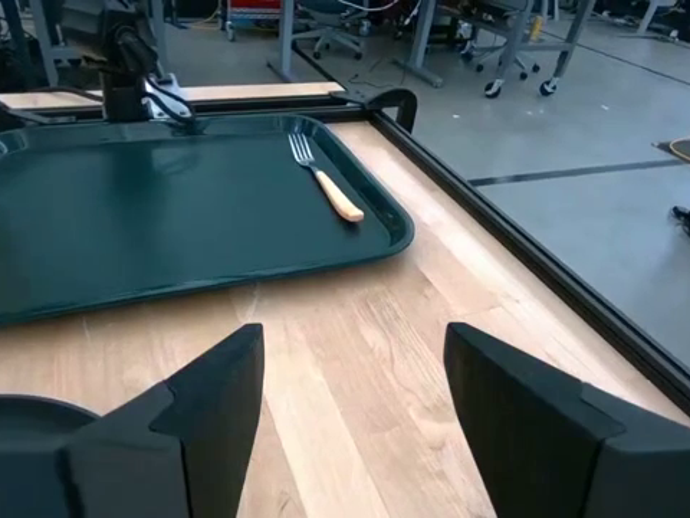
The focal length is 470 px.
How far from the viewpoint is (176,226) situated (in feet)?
1.477

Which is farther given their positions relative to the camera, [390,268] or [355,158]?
[355,158]

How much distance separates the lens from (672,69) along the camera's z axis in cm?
487.9

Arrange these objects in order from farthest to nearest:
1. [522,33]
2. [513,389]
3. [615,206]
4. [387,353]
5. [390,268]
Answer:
[522,33]
[615,206]
[390,268]
[387,353]
[513,389]

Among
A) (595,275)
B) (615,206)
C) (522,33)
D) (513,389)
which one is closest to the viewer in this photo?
(513,389)

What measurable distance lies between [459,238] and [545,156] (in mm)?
2773

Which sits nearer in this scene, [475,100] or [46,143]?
[46,143]

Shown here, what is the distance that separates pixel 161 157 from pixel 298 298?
0.288 metres

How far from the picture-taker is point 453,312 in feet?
1.341

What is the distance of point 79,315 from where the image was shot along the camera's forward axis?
1.138ft

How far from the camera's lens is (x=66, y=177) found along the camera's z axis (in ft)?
1.612

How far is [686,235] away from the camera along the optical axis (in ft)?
8.314

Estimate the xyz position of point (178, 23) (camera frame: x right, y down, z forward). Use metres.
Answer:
(-1.543, -2.180, 4.167)

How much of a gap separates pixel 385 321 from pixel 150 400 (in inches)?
13.07

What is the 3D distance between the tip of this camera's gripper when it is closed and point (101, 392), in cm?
26.2

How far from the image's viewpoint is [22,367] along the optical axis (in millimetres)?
304

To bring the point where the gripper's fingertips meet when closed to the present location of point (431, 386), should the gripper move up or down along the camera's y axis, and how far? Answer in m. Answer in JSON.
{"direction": "down", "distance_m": 0.074}

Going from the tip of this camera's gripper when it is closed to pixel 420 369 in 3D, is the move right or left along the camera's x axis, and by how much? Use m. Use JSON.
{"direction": "right", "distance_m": 0.054}

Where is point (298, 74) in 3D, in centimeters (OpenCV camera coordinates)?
(-36.3, -141.0, 351.6)

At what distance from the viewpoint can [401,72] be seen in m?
3.840

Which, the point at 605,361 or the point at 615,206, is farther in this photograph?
the point at 615,206

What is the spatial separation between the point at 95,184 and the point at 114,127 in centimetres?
11.4

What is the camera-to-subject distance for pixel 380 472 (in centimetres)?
28.7

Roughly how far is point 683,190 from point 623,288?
125.3cm

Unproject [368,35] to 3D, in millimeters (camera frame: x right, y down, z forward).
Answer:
(221, -2163, 4503)

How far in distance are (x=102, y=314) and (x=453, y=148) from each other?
275.9 centimetres

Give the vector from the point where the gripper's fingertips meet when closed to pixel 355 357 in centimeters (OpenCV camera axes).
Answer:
(0.6, 5.6, 24.6)
